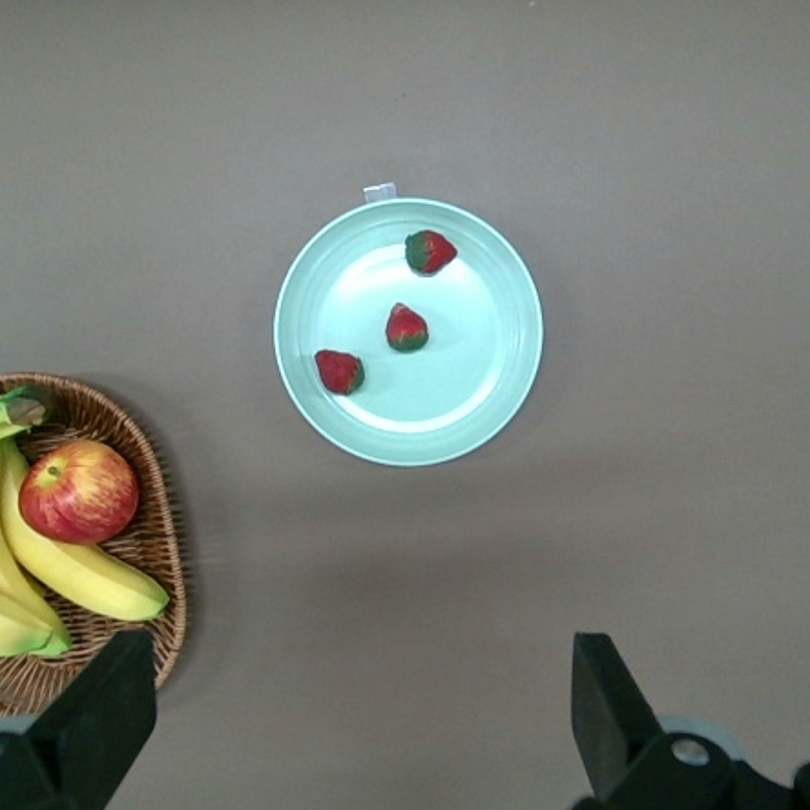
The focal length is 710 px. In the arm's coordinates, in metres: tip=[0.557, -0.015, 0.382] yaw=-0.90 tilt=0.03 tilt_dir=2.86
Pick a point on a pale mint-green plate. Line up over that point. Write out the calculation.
Pale mint-green plate: at (427, 404)
Spot straight below the gripper: (408, 410)
Error right in the image ~ 0.014 m
Error up in the image ~ 0.005 m
Image right, in the arm's axes = (cos(yaw), sin(yaw)) = (cos(-0.90), sin(-0.90)) = (0.622, -0.783)
Image up, in the arm's axes = (-sin(yaw), cos(yaw)) = (0.783, 0.622)
Move = error right * image right + error up * image up = 0.014 * (0.622, -0.783) + 0.005 * (0.783, 0.622) = (0.013, -0.008) m
Target = tip + move = (0.557, -0.015) + (0.013, -0.008) = (0.570, -0.023) m
Length of the move = sqrt(0.013**2 + (-0.008)**2) = 0.015 m
Already lined up (within 0.02 m)? 0.015 < 0.02, so yes
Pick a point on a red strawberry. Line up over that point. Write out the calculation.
Red strawberry: at (427, 249)
Spot straight below the gripper: (408, 410)
Error right in the image ~ 0.017 m
Error up in the image ~ 0.121 m
Image right, in the arm's axes = (cos(yaw), sin(yaw)) = (cos(-0.90), sin(-0.90)) = (0.622, -0.783)
Image up, in the arm's axes = (-sin(yaw), cos(yaw)) = (0.783, 0.622)
Move = error right * image right + error up * image up = 0.017 * (0.622, -0.783) + 0.121 * (0.783, 0.622) = (0.105, 0.062) m
Target = tip + move = (0.557, -0.015) + (0.105, 0.062) = (0.662, 0.047) m
Length of the move = sqrt(0.105**2 + 0.062**2) = 0.122 m
Already lined up (within 0.02 m)? 0.122 >= 0.02, so no
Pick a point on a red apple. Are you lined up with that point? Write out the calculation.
Red apple: at (79, 491)
Spot straight below the gripper: (408, 410)
Error right in the image ~ -0.228 m
Error up in the image ~ -0.043 m
Image right, in the arm's axes = (cos(yaw), sin(yaw)) = (cos(-0.90), sin(-0.90)) = (0.622, -0.783)
Image up, in the arm's axes = (-sin(yaw), cos(yaw)) = (0.783, 0.622)
Move = error right * image right + error up * image up = -0.228 * (0.622, -0.783) + (-0.043) * (0.783, 0.622) = (-0.175, 0.152) m
Target = tip + move = (0.557, -0.015) + (-0.175, 0.152) = (0.382, 0.137) m
Length of the move = sqrt((-0.175)**2 + 0.152**2) = 0.232 m
Lined up (within 0.02 m)? 0.232 >= 0.02, so no
